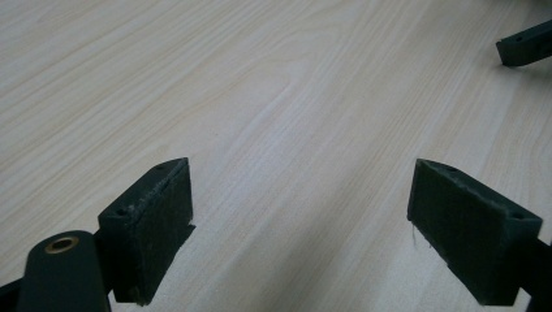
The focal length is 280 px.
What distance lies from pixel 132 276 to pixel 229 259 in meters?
0.075

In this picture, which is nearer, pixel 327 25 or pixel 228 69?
pixel 228 69

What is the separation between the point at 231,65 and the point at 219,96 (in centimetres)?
2.8

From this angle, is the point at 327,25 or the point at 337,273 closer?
the point at 337,273

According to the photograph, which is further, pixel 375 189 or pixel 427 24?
pixel 427 24

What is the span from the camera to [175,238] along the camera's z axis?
0.084 m

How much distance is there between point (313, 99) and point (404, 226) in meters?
0.093

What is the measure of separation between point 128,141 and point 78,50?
0.309ft

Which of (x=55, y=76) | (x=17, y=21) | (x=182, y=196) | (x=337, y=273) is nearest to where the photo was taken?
(x=182, y=196)

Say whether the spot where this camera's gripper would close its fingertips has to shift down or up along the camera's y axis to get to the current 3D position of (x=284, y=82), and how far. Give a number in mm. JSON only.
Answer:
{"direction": "up", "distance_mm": 57}

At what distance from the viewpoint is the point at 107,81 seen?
7.44 inches

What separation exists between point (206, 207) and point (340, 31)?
0.164 meters

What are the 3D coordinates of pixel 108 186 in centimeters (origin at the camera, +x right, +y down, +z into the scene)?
(-9.2, 1.7, 15.4)

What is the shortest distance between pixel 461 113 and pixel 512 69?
0.062m

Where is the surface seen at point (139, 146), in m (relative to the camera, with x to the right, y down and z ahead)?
(-0.080, -0.006, 0.166)

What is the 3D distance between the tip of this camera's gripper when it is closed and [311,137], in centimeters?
6.1

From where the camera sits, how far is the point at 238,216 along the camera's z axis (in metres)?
0.147

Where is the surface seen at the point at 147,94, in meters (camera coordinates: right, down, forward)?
(-0.084, -0.041, 0.184)

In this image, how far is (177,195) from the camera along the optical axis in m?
0.086

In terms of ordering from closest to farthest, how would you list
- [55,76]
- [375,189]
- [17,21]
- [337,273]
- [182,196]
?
[182,196] → [337,273] → [375,189] → [55,76] → [17,21]

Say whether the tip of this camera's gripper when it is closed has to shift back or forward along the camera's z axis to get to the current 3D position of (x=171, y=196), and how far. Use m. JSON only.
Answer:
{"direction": "back", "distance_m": 0.032}

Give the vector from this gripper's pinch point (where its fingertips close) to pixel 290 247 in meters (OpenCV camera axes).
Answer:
(-0.002, 0.038, 0.027)

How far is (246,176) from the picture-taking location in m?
0.158

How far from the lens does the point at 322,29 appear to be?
216 mm

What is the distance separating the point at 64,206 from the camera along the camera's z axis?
0.488 ft

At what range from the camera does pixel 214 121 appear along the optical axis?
0.573 ft

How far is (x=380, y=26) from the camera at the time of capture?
220 millimetres
